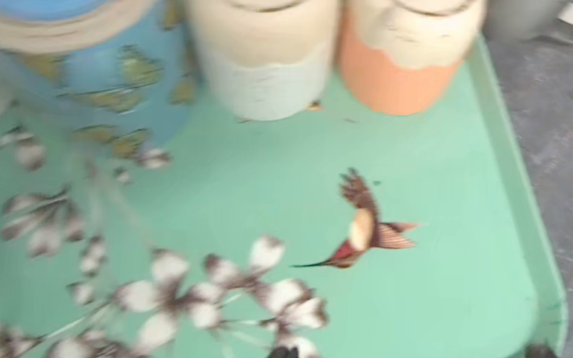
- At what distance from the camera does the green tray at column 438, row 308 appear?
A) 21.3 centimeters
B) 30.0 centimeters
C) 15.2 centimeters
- B) 30.0 centimeters
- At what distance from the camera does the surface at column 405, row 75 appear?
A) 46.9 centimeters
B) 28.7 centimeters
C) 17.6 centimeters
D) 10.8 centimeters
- B) 28.7 centimeters
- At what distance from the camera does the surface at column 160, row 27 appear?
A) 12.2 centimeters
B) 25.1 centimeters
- B) 25.1 centimeters
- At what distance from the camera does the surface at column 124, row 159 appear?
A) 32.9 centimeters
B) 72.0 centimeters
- A) 32.9 centimeters
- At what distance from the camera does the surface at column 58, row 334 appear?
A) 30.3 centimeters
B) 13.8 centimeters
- A) 30.3 centimeters
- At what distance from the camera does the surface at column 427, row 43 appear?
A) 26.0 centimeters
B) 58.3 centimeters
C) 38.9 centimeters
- A) 26.0 centimeters
